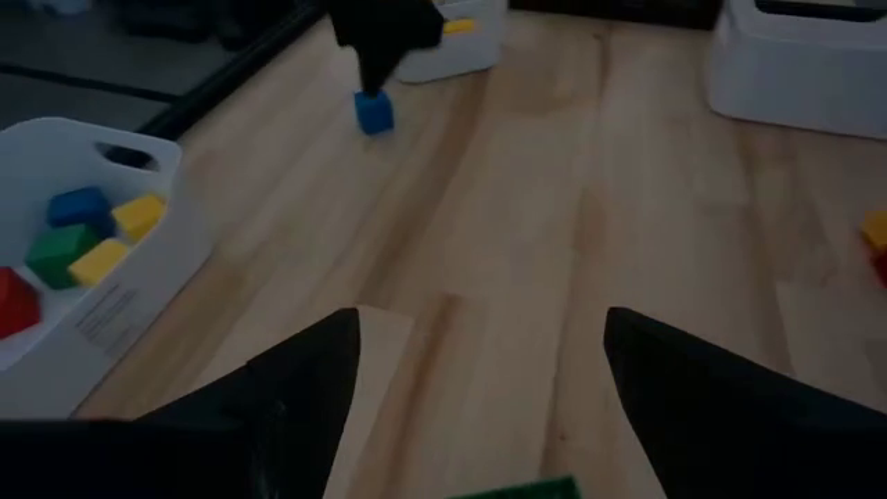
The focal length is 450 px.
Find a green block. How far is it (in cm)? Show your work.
Location: (63, 244)
Edges: (45, 281), (75, 225)
Apparent size = sqrt((75 - 45)^2 + (281 - 225)^2) = 64 px
Actual size ≈ 4.0 cm
Depth = focal length * actual size / apparent size = 450 * 4.0 / 64 = 28.1 cm
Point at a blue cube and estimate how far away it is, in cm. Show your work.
Location: (370, 115)
Edges: (356, 114), (391, 109)
Apparent size = sqrt((391 - 356)^2 + (114 - 109)^2) = 35 px
Actual size ≈ 3.2 cm
Depth = focal length * actual size / apparent size = 450 * 3.2 / 35 = 41.1 cm
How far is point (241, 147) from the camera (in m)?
0.423
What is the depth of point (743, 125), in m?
0.441
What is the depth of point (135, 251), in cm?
26.1
